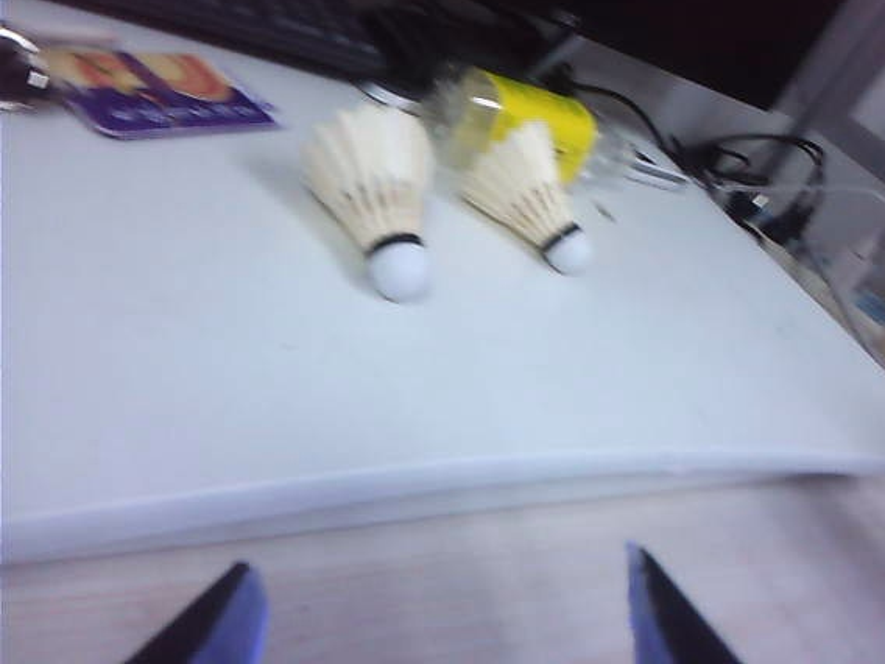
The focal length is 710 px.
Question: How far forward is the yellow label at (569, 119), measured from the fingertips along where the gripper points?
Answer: The yellow label at (569, 119): 412 mm.

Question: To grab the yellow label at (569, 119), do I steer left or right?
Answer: Hmm, right.

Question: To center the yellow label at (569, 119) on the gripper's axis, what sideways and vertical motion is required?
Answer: Shift 44 mm right and 51 mm down.

